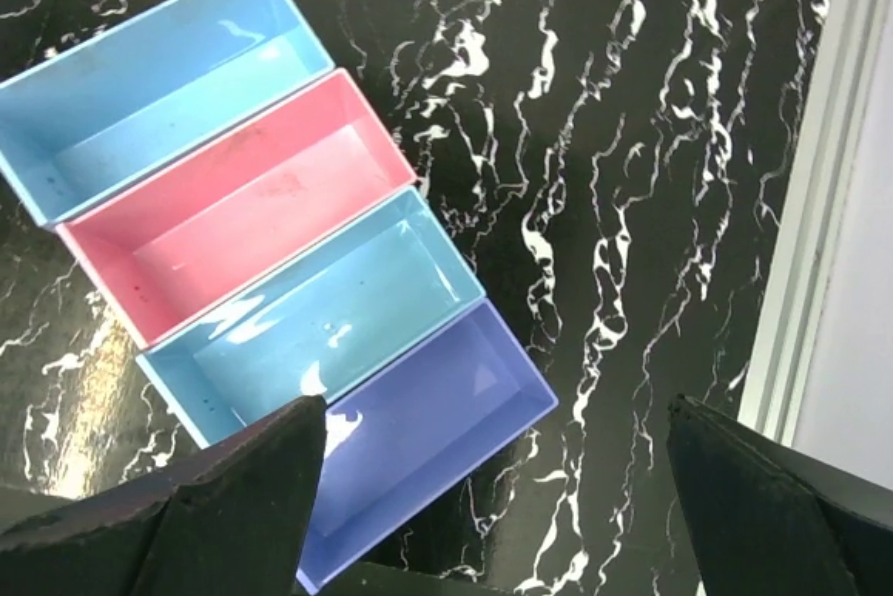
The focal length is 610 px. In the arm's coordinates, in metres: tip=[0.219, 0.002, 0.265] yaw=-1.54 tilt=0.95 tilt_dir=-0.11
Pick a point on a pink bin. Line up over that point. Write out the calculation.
Pink bin: pixel (176, 244)
Going straight down, the gripper lands at: (424, 386)
Error right in the picture: about -0.154 m
Error up in the picture: about 0.090 m
Picture right, in the arm's axes = (cos(yaw), sin(yaw)) = (cos(-1.54), sin(-1.54)) = (0.031, -1.000)
Picture up, in the arm's axes = (-sin(yaw), cos(yaw)) = (1.000, 0.031)
Move = error right * picture right + error up * picture up = -0.154 * (0.031, -1.000) + 0.090 * (1.000, 0.031) = (0.085, 0.157) m
New position = tip + move = (0.219, 0.002) + (0.085, 0.157) = (0.304, 0.159) m
Distance to move = sqrt(0.085^2 + 0.157^2) = 0.179 m
Lined up before the move (within 0.02 m)? 0.179 >= 0.02, so no
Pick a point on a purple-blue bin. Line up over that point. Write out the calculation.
Purple-blue bin: pixel (448, 406)
Going straight down, the gripper lands at: (424, 386)
Error right in the picture: about 0.016 m
Error up in the picture: about -0.014 m
Picture right, in the arm's axes = (cos(yaw), sin(yaw)) = (cos(-1.54), sin(-1.54)) = (0.031, -1.000)
Picture up, in the arm's axes = (-sin(yaw), cos(yaw)) = (1.000, 0.031)
Move = error right * picture right + error up * picture up = 0.016 * (0.031, -1.000) + (-0.014) * (1.000, 0.031) = (-0.014, -0.016) m
New position = tip + move = (0.219, 0.002) + (-0.014, -0.016) = (0.205, -0.014) m
Distance to move = sqrt((-0.014)^2 + (-0.016)^2) = 0.021 m
Lined up before the move (within 0.02 m)? 0.021 >= 0.02, so no
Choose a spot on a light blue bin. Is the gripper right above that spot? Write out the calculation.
Light blue bin: pixel (125, 102)
Going straight down, the gripper lands at: (424, 386)
Error right in the picture: about -0.180 m
Error up in the picture: about 0.172 m
Picture right, in the arm's axes = (cos(yaw), sin(yaw)) = (cos(-1.54), sin(-1.54)) = (0.031, -1.000)
Picture up, in the arm's axes = (-sin(yaw), cos(yaw)) = (1.000, 0.031)
Move = error right * picture right + error up * picture up = -0.180 * (0.031, -1.000) + 0.172 * (1.000, 0.031) = (0.166, 0.185) m
New position = tip + move = (0.219, 0.002) + (0.166, 0.185) = (0.385, 0.187) m
Distance to move = sqrt(0.166^2 + 0.185^2) = 0.249 m
Lined up (within 0.02 m)? 0.249 >= 0.02, so no
